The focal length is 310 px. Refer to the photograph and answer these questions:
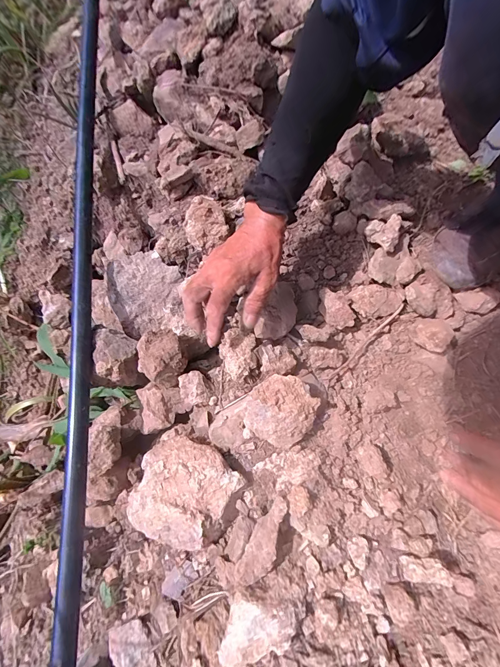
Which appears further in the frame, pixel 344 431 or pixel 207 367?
pixel 207 367

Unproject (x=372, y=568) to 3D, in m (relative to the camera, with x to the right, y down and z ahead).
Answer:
(0.143, 0.275, 0.368)

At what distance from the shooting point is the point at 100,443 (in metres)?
0.483

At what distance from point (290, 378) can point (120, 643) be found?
35.8 cm

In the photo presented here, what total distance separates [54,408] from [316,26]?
822 millimetres

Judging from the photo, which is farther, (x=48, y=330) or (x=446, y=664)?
(x=48, y=330)

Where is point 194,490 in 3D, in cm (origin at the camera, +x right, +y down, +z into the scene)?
(-6.7, 19.0, 38.1)

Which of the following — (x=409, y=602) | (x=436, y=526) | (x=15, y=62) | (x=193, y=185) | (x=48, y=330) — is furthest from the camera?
(x=15, y=62)

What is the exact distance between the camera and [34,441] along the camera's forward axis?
0.714 meters

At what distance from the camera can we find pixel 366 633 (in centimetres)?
34.9

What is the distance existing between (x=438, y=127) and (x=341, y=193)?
0.799 feet

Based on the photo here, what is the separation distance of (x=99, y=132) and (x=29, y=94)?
40.55 inches

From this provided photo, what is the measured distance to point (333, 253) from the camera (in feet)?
1.652

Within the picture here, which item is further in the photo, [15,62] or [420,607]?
[15,62]

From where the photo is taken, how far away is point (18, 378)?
34.98 inches

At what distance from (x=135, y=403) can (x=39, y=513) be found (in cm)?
31.0

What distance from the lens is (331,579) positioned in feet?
1.164

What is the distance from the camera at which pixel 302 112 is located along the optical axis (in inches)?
13.31

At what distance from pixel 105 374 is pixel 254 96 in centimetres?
50.1

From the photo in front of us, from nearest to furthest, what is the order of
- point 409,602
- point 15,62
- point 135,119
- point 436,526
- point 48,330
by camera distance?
point 409,602 → point 436,526 → point 135,119 → point 48,330 → point 15,62

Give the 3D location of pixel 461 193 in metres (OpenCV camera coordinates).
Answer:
(0.353, -0.234, 0.525)

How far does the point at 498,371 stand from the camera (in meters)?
0.457

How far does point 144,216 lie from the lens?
1.955 ft
